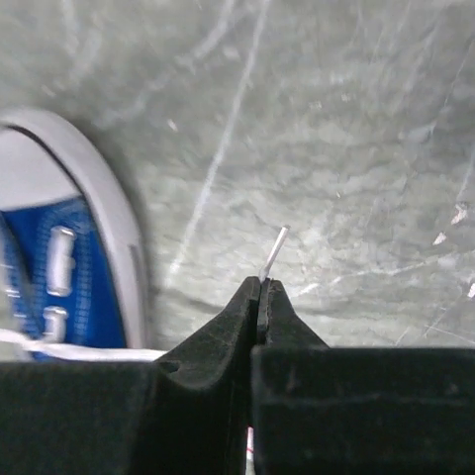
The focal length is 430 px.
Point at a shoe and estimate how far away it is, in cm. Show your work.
Position in the image: (70, 256)
Endpoints: (47, 112), (83, 345)
Size in the image = sqrt((83 - 47)^2 + (345 - 112)^2) = 236 px
Physical size ≈ 14.2 cm
Depth = focal length * physical size / size in the image = 430 * 14.2 / 236 = 25.9 cm
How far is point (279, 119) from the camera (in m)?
0.227
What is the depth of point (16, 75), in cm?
27.9
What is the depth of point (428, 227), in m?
0.217
